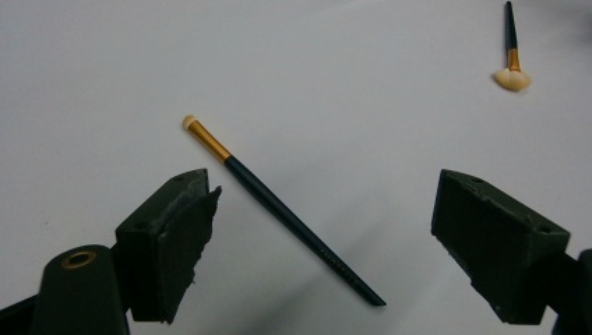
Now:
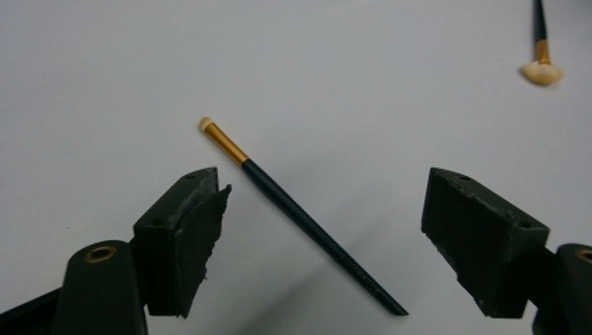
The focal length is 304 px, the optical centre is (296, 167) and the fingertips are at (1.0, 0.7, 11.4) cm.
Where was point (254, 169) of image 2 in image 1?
[238, 166]
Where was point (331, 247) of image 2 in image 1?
[323, 252]
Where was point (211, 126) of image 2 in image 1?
[195, 123]
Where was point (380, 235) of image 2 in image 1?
[378, 241]
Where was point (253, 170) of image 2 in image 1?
[236, 168]
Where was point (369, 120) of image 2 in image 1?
[355, 124]
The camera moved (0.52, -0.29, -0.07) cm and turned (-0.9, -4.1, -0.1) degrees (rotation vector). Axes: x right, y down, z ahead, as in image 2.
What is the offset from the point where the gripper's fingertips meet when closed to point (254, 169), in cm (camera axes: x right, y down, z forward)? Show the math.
In image 1: (238, 166)
Lens distortion: small
Without the rotation = (238, 166) rotated by (0.9, 4.1, 0.1) degrees = (260, 161)
Shift in y = 161 − 169 = -8 px, too small to triangulate
Depth ≈ 17.2 cm
Right of the camera = (x − centre x) × depth ÷ focal length = (254 − 296) × 17.2 ÷ 304 = -2.4 cm
Down from the camera = (y − centre y) × depth ÷ focal length = (169 − 167) × 17.2 ÷ 304 = 0.1 cm
From the fingertips = (right, down, depth) − fingertips = (-2.4, 0.1, 17.2) − (1.0, 0.7, 11.4) = (-3.4, -0.6, 5.8) cm
Would closing now pinch that exact spot? no
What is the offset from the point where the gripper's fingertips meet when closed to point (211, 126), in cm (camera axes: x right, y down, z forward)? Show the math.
In image 1: (195, 123)
Lens distortion: small
Without the rotation = (195, 123) rotated by (0.9, 4.1, 0.1) degrees = (219, 119)
Shift in x = 219 − 211 = 8 px, too small to triangulate
Depth ≈ 18.7 cm
Right of the camera = (x − centre x) × depth ÷ focal length = (211 − 296) × 18.7 ÷ 304 = -5.2 cm
Down from the camera = (y − centre y) × depth ÷ focal length = (126 − 167) × 18.7 ÷ 304 = -2.5 cm
From the fingertips = (right, down, depth) − fingertips = (-5.2, -2.5, 18.7) − (1.0, 0.7, 11.4) = (-6.2, -3.2, 7.3) cm
Would closing now pinch that exact spot? no
